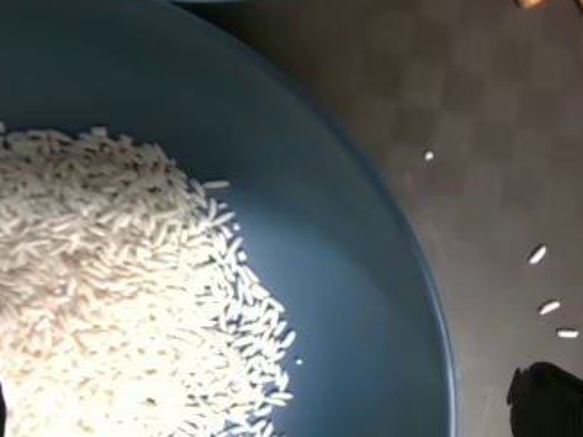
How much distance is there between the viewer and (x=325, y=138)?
0.128 metres

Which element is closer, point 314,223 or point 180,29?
point 180,29

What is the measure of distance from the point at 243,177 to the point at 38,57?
0.060 metres

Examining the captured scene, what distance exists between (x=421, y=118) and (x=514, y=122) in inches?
1.12

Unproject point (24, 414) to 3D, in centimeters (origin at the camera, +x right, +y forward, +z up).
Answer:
(-7.8, 16.6, -5.7)

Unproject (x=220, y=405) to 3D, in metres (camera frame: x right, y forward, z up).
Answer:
(-0.022, 0.174, -0.056)

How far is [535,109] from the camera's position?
0.177 metres

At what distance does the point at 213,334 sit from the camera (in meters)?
0.170

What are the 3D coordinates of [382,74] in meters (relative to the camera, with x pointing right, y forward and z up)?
(0.026, 0.169, 0.042)

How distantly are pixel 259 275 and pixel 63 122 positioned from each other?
0.228ft

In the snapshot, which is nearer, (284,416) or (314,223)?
(314,223)

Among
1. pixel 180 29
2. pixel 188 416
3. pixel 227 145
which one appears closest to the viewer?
pixel 180 29

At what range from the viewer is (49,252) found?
0.157 m

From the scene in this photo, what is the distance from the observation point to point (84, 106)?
14.9 centimetres

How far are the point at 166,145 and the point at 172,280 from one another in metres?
0.039

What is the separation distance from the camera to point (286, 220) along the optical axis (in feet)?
0.522

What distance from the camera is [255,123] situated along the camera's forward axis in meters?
0.139

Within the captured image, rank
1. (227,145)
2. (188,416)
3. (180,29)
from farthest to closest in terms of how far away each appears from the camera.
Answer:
(188,416), (227,145), (180,29)

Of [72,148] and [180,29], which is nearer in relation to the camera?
[180,29]

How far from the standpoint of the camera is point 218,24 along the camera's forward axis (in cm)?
16.1

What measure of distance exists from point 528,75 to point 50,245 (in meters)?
0.147

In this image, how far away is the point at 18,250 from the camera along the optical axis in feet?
0.511

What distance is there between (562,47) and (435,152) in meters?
0.049
